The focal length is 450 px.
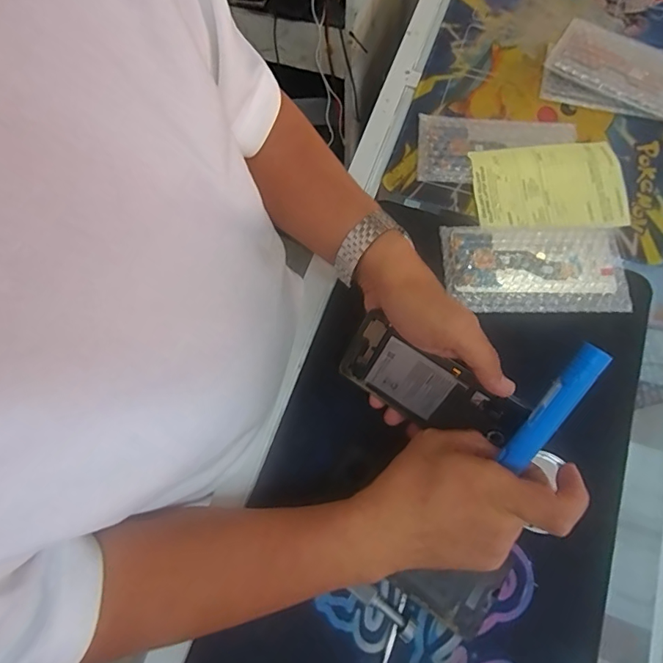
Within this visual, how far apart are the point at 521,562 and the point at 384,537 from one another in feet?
0.503

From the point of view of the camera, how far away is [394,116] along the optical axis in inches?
20.98

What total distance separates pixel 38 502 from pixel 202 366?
0.116m

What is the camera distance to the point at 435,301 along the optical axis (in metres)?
0.313

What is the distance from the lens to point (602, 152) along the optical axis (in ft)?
1.602

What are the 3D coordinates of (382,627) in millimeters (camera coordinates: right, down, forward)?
(41, 237, 363)

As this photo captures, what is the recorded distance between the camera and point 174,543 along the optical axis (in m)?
0.323

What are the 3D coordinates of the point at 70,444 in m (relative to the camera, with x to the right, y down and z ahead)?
(-0.137, 0.059, 0.238)

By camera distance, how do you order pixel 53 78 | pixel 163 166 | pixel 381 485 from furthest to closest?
pixel 381 485 → pixel 163 166 → pixel 53 78

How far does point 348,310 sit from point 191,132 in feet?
0.770

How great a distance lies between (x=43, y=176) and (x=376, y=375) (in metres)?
0.266

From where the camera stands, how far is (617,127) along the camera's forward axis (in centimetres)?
51.4

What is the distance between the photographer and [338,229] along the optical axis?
35.7cm

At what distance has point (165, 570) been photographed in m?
0.313

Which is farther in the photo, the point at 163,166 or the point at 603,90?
the point at 603,90

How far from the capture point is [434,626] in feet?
1.178

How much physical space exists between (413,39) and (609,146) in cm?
27.1

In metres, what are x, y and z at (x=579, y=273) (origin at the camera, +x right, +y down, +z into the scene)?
(0.246, -0.057, 0.450)

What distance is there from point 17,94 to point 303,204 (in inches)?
8.39

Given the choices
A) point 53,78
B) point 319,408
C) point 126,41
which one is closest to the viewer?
point 53,78

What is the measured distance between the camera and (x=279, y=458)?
410mm

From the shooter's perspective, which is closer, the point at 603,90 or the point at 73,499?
the point at 73,499
